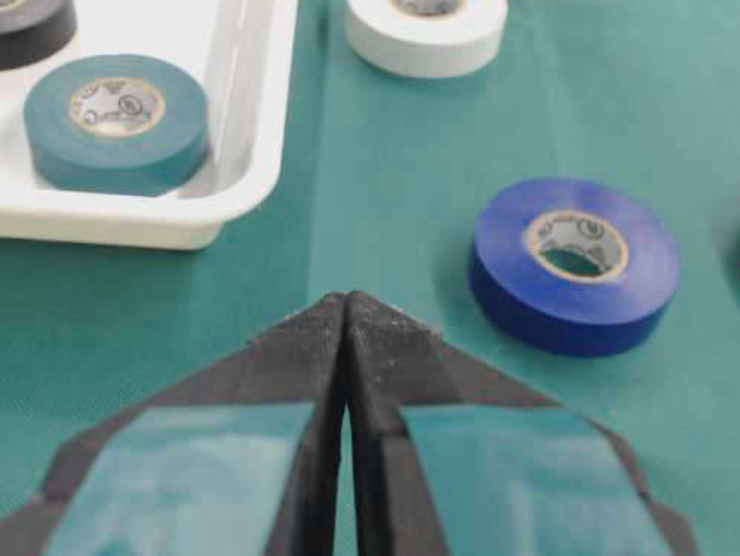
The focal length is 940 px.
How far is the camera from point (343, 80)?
435 millimetres

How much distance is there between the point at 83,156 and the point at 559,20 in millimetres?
263

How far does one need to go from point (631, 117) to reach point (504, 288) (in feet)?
0.486

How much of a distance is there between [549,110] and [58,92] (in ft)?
0.708

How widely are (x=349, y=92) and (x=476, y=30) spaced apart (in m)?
0.067

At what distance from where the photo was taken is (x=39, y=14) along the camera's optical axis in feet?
1.341

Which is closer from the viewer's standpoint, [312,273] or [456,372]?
[456,372]

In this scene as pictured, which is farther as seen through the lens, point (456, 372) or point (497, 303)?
point (497, 303)

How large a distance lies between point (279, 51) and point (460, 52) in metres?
0.098

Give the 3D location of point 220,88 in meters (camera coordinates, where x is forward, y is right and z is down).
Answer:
(0.420, -0.067, -0.085)

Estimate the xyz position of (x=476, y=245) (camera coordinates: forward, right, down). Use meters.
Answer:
(0.349, 0.039, -0.012)

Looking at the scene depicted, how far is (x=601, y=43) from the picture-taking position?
481 mm

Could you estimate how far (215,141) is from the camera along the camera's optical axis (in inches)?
15.59

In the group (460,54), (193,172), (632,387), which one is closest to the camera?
(632,387)

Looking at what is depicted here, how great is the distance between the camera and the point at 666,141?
0.430 m

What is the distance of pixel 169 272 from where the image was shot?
0.342 m

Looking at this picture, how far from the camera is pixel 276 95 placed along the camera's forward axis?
35.9 centimetres

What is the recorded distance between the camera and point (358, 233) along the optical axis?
1.201ft

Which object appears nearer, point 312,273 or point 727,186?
point 312,273

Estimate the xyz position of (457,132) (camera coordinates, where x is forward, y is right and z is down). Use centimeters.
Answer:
(41.7, 3.8, -6.4)

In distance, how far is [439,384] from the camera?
0.351 ft

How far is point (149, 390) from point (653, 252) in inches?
7.42

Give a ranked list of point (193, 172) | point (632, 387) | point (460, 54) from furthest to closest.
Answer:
point (460, 54)
point (193, 172)
point (632, 387)
